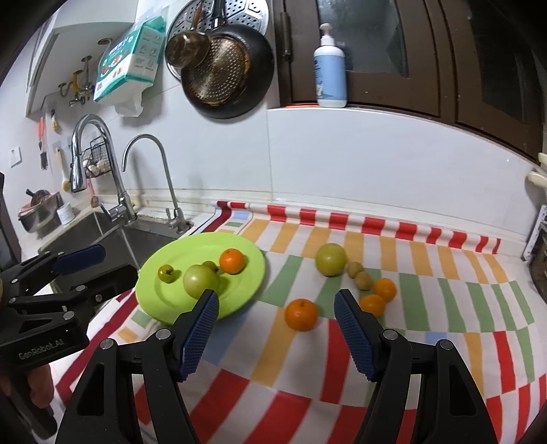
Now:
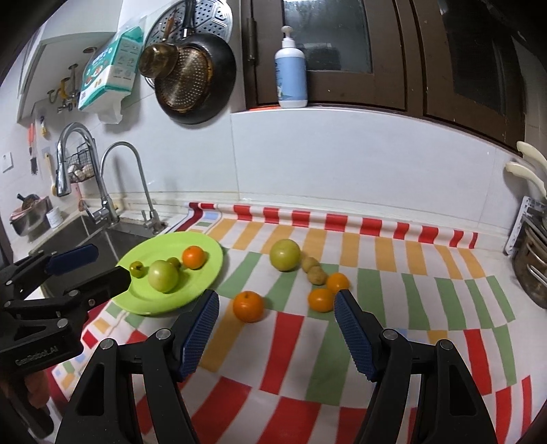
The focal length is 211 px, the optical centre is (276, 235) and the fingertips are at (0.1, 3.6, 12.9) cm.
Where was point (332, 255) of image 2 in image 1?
[374, 259]
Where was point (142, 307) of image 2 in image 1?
[169, 313]
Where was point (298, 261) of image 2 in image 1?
[343, 266]
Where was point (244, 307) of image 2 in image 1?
[297, 315]
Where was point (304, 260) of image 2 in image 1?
[349, 265]
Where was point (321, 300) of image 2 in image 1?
[371, 306]
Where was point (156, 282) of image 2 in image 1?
[194, 289]
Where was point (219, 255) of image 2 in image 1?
[260, 259]
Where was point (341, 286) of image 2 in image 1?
[390, 291]
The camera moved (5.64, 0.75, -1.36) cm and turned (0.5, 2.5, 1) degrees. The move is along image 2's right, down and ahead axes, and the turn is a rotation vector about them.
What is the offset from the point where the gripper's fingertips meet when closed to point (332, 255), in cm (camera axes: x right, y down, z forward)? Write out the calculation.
Same point in image 1: (374, 259)
Lens distortion: too large to triangulate
Estimated depth ≈ 36.2 cm
Right of the camera ≈ 10.0 cm
Down from the camera ≈ 3.5 cm
From the fingertips = (right, down, depth) - fingertips = (10.0, 3.5, 36.2) - (0.1, 3.6, 12.9) = (9.9, -0.1, 23.3) cm
Would closing now pinch that exact spot? no
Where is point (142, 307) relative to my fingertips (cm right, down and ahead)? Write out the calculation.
Same point in image 1: (169, 313)
Lens distortion: too large to triangulate
Estimated depth ≈ 24.6 cm
Right of the camera ≈ -19.3 cm
Down from the camera ≈ 10.4 cm
From the fingertips = (right, down, depth) - fingertips = (-19.3, 10.4, 24.6) - (0.1, 3.6, 12.9) = (-19.4, 6.8, 11.7) cm
Would closing now pinch that exact spot? no
